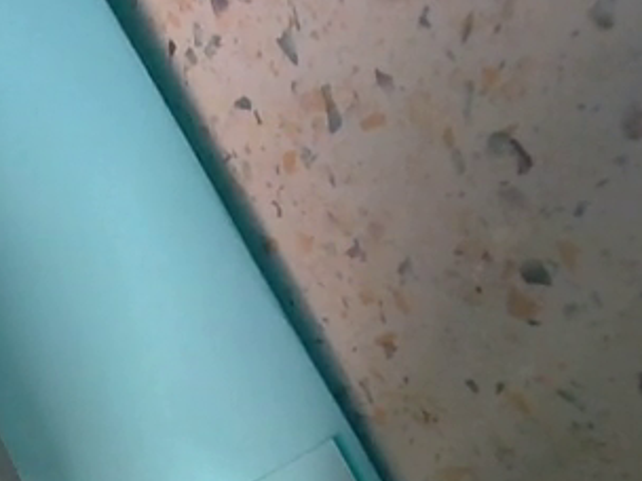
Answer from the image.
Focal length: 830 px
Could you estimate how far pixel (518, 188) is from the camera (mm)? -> 71mm
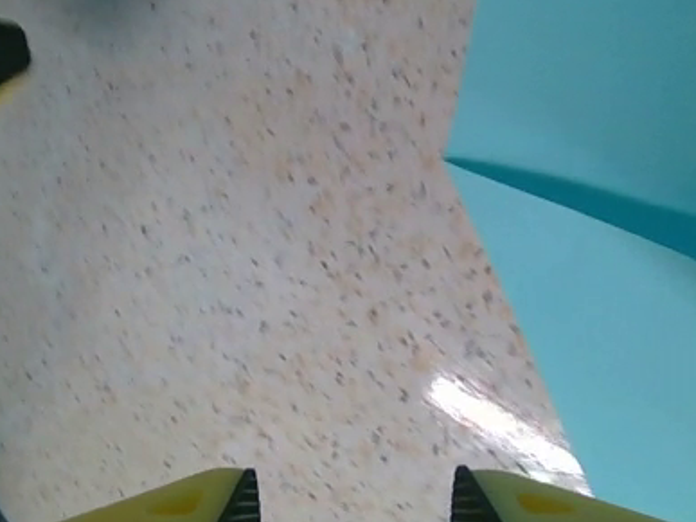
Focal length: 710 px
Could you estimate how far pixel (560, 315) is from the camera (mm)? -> 173mm
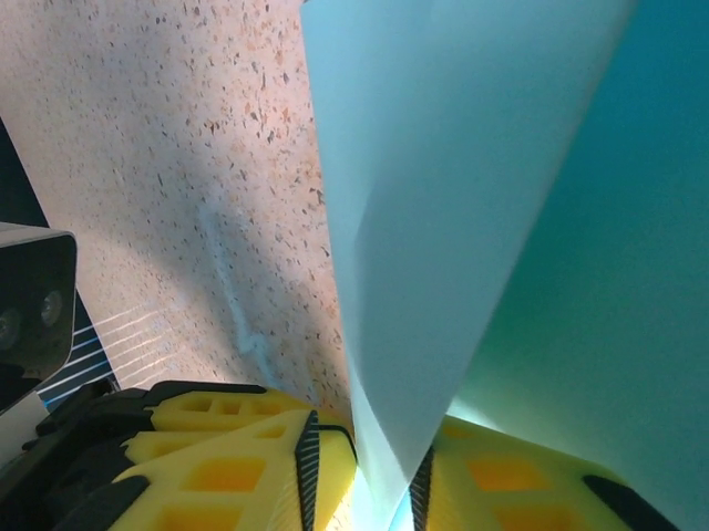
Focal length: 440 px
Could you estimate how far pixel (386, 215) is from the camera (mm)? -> 87mm
